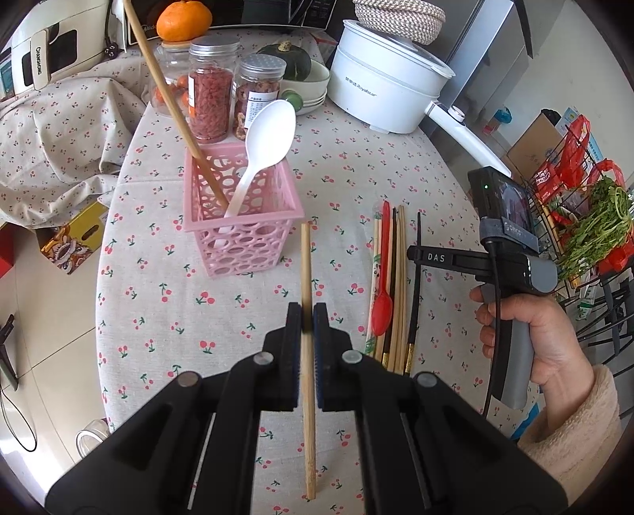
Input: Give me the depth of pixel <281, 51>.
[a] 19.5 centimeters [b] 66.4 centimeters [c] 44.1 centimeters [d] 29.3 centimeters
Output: [d] 29.3 centimeters
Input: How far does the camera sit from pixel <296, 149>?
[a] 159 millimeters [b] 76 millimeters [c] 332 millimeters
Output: [c] 332 millimeters
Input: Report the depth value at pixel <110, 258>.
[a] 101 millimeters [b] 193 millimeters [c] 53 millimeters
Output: [b] 193 millimeters
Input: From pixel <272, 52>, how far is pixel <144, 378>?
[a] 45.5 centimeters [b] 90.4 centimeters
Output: [a] 45.5 centimeters
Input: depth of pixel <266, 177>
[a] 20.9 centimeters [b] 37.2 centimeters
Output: [a] 20.9 centimeters
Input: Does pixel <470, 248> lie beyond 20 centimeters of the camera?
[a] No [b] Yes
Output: [b] Yes
